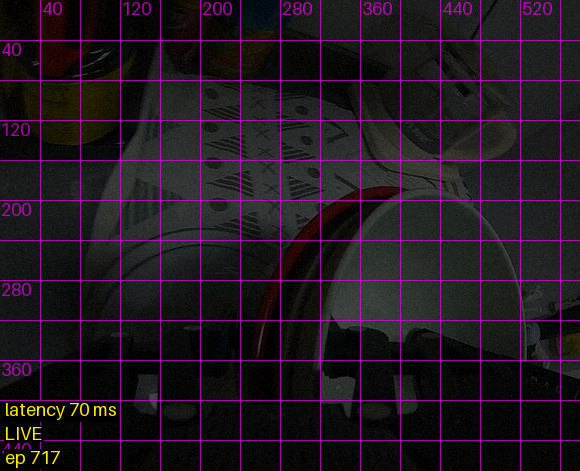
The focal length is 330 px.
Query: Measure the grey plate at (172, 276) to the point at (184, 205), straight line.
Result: They're about 0.074 m apart.
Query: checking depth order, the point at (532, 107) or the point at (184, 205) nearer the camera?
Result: The point at (184, 205).
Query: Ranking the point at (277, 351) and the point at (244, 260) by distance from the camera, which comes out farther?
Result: The point at (244, 260) is further.
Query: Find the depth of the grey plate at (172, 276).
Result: Approximately 0.240 m.
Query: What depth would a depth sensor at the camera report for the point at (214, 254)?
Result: The camera is 0.258 m from the point at (214, 254).
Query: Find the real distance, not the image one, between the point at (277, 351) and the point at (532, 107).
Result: Around 1.002 m.
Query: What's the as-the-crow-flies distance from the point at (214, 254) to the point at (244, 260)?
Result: My estimate is 0.026 m.
